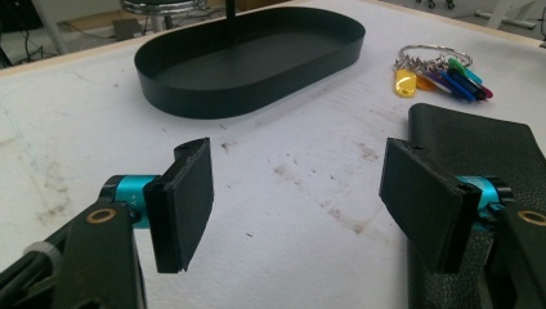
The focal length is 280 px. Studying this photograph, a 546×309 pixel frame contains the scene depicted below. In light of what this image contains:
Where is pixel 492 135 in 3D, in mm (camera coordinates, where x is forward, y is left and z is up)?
(220, -175, 14)

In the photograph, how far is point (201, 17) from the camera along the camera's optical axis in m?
2.266

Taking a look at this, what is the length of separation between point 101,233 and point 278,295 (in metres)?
0.106

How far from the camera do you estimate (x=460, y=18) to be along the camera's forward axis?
262.0 cm

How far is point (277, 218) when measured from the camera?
0.176 meters

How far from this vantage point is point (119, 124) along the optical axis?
0.242 metres

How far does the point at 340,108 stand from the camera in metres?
0.273

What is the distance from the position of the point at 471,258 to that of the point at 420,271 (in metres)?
0.025

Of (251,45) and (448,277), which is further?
(251,45)

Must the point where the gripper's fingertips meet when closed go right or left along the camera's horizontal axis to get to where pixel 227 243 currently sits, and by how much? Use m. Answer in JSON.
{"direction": "left", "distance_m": 0.037}

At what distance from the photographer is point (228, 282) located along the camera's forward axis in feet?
0.476

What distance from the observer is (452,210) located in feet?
0.231

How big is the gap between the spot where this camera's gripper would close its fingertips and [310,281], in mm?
71

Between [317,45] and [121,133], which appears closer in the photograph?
[121,133]

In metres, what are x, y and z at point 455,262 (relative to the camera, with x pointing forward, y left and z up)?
(0.074, -0.049, -0.029)

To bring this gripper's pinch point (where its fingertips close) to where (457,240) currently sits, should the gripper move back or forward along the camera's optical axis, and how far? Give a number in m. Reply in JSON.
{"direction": "back", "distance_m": 0.041}

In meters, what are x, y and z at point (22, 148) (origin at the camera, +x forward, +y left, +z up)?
(0.215, 0.194, 0.004)

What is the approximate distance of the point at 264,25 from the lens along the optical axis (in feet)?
1.332

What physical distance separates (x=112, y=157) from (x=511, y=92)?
0.411 meters

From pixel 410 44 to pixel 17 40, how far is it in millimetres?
2425

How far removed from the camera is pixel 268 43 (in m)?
0.386

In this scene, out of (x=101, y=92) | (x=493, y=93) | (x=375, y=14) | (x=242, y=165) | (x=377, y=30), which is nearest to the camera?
(x=242, y=165)

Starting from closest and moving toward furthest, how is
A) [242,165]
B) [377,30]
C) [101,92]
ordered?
1. [242,165]
2. [101,92]
3. [377,30]

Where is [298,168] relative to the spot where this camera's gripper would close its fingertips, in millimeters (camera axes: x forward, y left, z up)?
(98, -9, -4)

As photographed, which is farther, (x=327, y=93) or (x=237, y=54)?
(x=237, y=54)

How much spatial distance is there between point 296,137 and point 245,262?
11.7cm

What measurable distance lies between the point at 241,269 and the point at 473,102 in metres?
0.294
